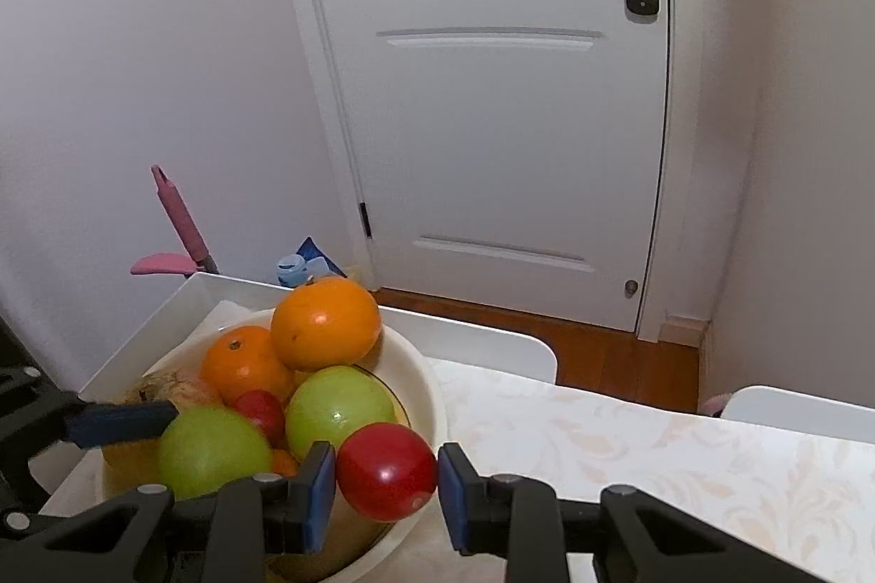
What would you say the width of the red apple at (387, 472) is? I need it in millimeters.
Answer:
The red apple at (387, 472): about 27 millimeters.
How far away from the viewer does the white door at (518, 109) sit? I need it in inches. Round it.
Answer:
Roughly 41 inches from the viewpoint.
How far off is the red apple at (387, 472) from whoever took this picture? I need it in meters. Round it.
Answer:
Looks like 0.14 meters.
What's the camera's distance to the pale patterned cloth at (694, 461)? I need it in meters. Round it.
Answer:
About 0.24 meters from the camera.
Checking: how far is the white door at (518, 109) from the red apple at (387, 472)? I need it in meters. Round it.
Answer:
Estimated: 1.07 meters.
